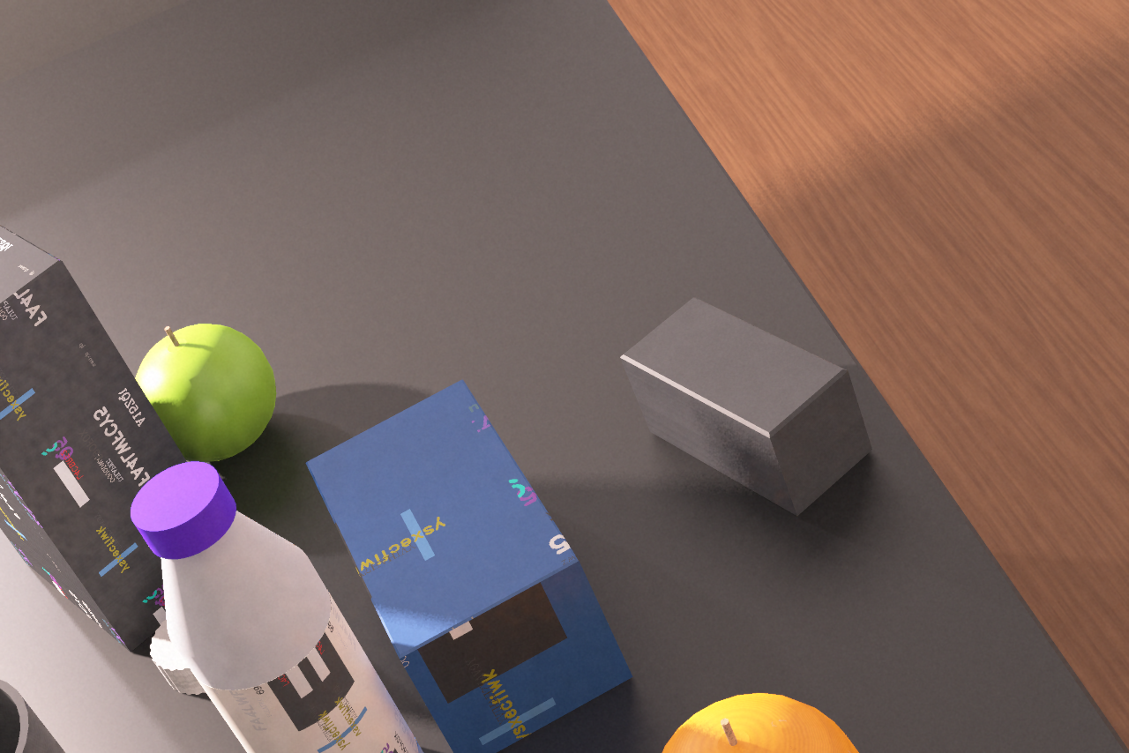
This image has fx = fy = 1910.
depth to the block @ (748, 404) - 72 centimetres
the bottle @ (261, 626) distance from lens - 61 centimetres
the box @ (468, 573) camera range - 67 centimetres
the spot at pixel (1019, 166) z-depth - 199 centimetres
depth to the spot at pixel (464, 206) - 97 centimetres
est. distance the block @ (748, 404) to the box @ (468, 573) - 13 centimetres
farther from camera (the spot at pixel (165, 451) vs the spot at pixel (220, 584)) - The spot at pixel (165, 451)
